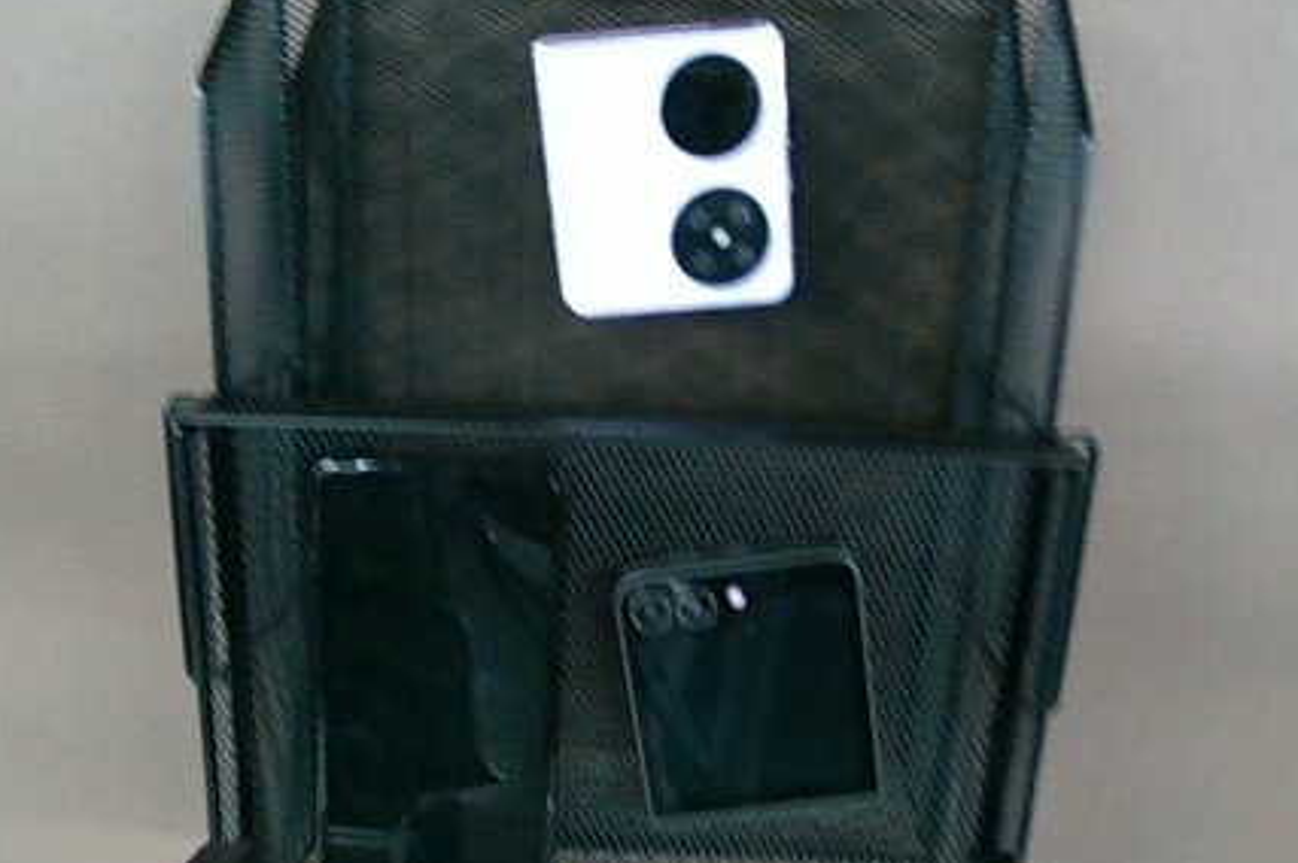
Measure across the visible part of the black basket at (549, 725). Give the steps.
True size ≈ 25.5 cm
Edge pixels: (203, 710), (1039, 748)
Apparent size = √((1039 - 203)² + (748 - 710)²) = 837 px
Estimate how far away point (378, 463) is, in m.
0.329
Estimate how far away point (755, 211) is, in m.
0.366
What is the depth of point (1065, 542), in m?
0.343
